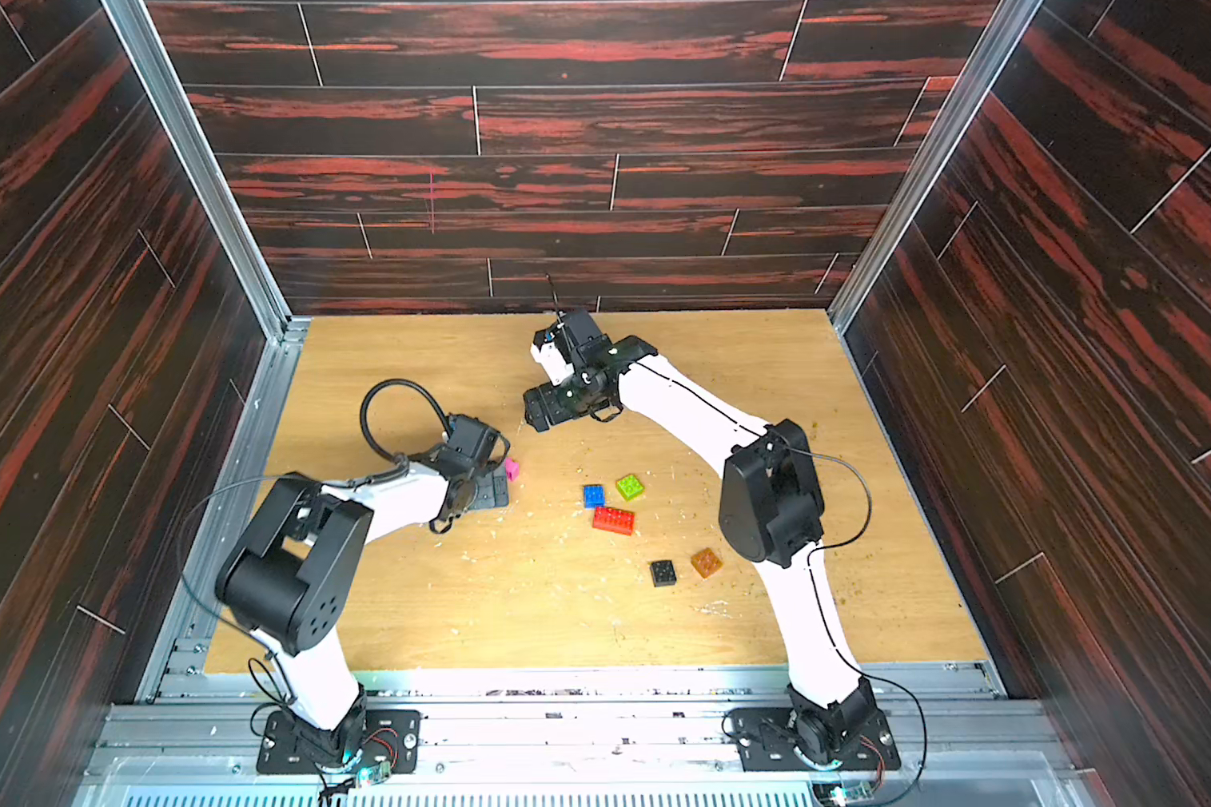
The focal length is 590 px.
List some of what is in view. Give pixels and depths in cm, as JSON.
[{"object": "lime green square lego brick", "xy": [628, 486], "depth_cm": 96.9}, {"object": "aluminium front rail frame", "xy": [491, 736], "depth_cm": 76.6}, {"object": "orange square lego brick", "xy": [704, 562], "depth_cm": 89.0}, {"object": "long red lego brick", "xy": [611, 519], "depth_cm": 93.3}]
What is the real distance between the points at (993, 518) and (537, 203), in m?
0.849
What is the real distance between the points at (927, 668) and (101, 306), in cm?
124.1
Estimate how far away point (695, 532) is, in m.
0.940
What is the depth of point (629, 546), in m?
0.925
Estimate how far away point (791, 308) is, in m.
1.246
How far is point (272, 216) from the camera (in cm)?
105.6
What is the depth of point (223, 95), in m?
0.886
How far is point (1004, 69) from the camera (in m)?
0.831
